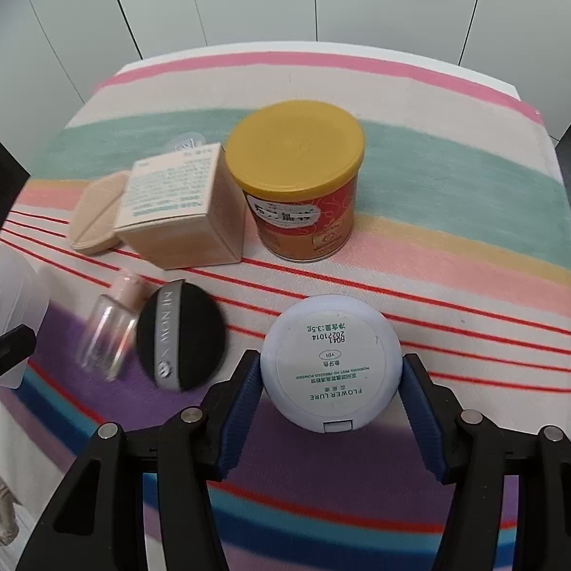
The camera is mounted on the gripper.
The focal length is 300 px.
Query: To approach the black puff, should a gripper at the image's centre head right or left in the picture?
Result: Left
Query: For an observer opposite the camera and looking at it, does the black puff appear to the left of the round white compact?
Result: No
